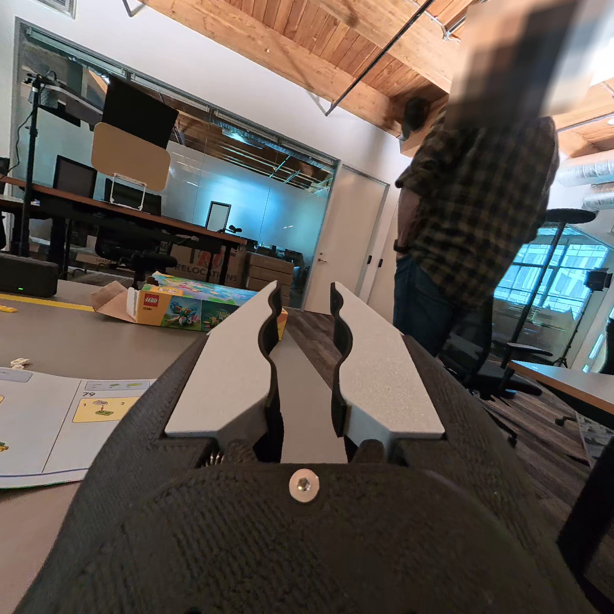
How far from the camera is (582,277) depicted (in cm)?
473.8

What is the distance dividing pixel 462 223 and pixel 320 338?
240.6cm

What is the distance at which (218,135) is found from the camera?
11.417 feet

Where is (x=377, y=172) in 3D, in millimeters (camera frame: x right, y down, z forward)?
(1145, -2189, 4184)

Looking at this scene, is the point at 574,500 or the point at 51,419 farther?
the point at 574,500

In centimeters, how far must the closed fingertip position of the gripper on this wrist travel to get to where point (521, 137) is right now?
98.6

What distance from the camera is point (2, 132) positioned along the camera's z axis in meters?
2.736

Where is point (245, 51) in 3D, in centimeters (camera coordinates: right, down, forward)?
(-74.9, -312.7, 315.1)

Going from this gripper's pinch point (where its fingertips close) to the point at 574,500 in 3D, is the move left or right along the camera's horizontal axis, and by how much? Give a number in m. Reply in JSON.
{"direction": "right", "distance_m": 1.413}

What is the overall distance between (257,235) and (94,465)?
4.099 metres

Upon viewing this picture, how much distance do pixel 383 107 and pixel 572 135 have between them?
2.560 metres

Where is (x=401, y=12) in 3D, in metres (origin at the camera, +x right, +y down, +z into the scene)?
(0.901, -2.796, 2.449)

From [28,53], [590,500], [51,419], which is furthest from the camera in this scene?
[28,53]

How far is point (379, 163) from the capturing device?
13.612 ft

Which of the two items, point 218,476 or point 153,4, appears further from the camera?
point 153,4

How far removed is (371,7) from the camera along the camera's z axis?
7.761 ft

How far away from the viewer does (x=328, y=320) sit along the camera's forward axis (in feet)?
13.581

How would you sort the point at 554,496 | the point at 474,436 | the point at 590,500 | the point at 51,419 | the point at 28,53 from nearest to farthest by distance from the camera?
the point at 474,436 → the point at 51,419 → the point at 590,500 → the point at 554,496 → the point at 28,53

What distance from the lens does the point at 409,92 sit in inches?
142.17

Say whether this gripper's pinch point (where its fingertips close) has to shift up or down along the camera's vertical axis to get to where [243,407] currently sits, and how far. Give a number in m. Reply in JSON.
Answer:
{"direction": "down", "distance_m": 0.040}

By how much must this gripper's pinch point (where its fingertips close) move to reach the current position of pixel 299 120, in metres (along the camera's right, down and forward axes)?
(-0.100, -2.594, 3.452)

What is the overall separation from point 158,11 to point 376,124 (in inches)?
115.31

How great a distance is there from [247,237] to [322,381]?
3771mm

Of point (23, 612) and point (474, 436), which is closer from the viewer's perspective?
point (23, 612)

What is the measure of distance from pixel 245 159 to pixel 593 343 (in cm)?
702.9

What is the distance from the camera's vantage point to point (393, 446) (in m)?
0.064

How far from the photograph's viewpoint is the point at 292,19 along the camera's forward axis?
9.736ft
